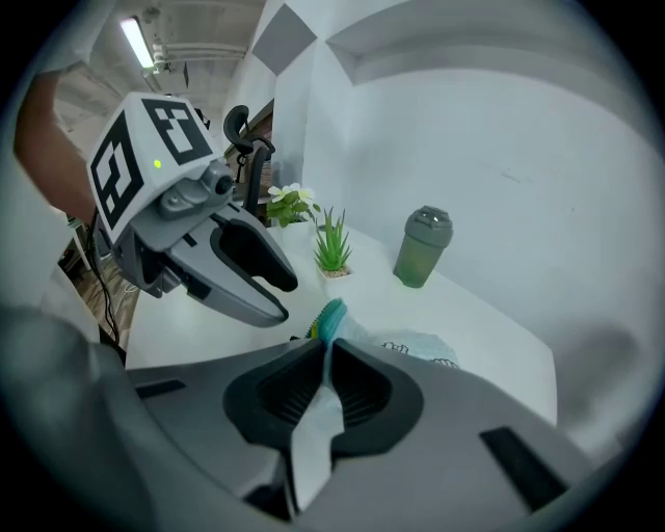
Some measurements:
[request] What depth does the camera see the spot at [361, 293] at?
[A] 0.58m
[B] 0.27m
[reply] B
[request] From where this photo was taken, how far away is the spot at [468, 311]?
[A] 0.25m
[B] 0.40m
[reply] A
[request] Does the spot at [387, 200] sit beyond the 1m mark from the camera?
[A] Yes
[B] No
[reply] B
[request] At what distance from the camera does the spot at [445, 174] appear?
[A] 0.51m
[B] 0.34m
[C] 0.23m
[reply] B
